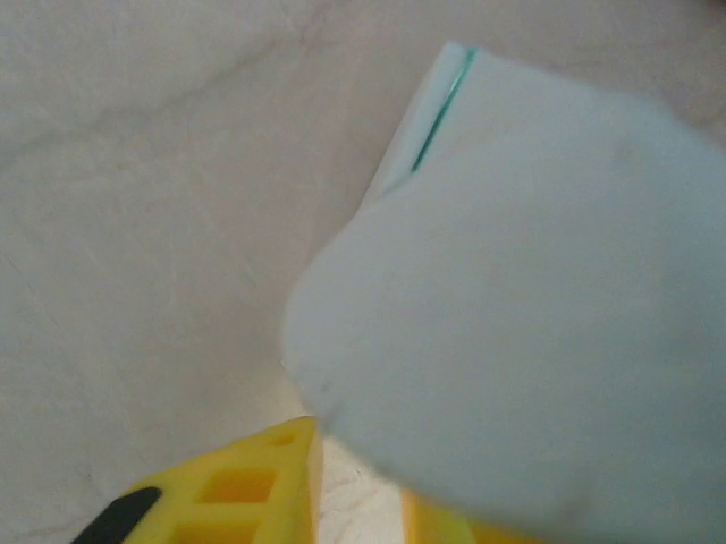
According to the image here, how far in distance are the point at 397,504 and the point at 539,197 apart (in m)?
0.12

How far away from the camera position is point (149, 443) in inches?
5.04

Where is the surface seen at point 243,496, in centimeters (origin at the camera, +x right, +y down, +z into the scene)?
(-1.9, 3.7, 7.3)

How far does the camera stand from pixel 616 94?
0.628 feet

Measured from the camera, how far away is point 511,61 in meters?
0.18

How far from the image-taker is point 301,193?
150mm

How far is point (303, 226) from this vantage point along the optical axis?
0.487 ft

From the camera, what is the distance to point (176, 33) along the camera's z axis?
5.77 inches

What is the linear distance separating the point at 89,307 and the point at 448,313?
0.11 metres

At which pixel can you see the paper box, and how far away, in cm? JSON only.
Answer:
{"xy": [533, 317], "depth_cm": 14.2}

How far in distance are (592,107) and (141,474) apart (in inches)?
8.35

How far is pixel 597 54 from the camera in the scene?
7.56 inches

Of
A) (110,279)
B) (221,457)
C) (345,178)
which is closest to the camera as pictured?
(221,457)

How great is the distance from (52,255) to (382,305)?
0.322 feet

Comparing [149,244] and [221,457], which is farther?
[149,244]

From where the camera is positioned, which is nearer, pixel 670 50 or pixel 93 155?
pixel 93 155

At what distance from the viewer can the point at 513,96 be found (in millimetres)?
173

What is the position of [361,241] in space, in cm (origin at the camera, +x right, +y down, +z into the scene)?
(0.2, -1.0, 14.8)
